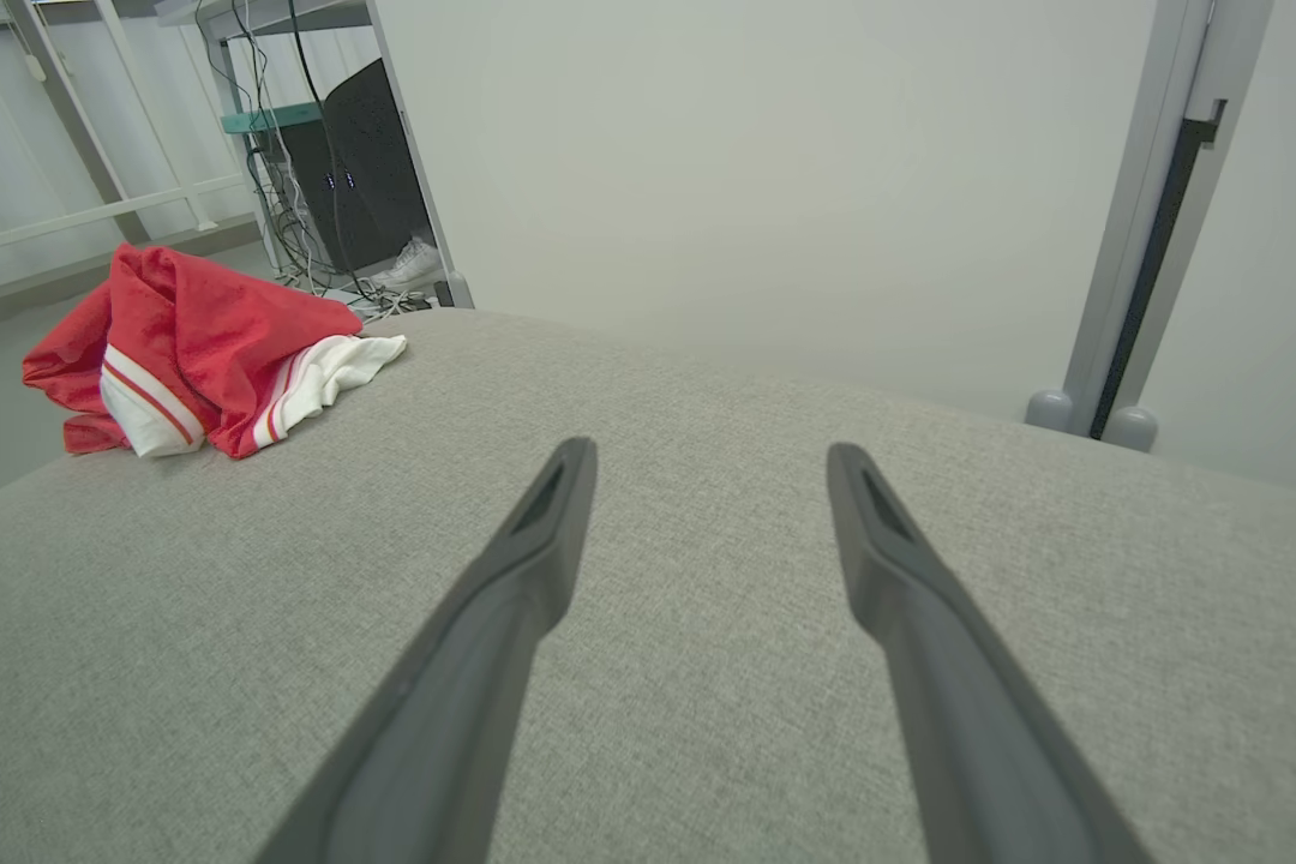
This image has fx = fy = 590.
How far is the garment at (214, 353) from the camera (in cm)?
38.2
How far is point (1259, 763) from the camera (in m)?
0.16
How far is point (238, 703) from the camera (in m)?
0.20
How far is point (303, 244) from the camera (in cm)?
187.4
